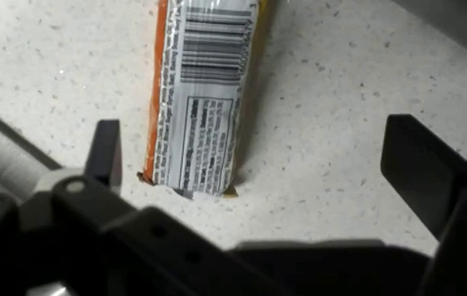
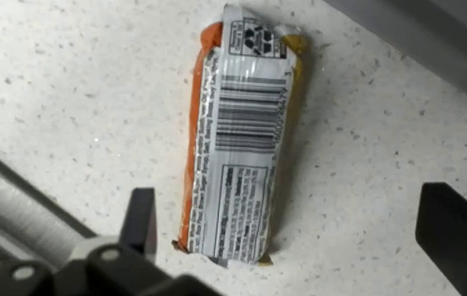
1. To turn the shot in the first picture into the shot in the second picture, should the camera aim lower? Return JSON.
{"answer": "no"}
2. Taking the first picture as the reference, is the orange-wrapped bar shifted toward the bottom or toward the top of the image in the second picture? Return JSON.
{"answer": "toward the bottom"}
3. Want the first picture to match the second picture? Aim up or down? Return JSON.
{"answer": "up"}
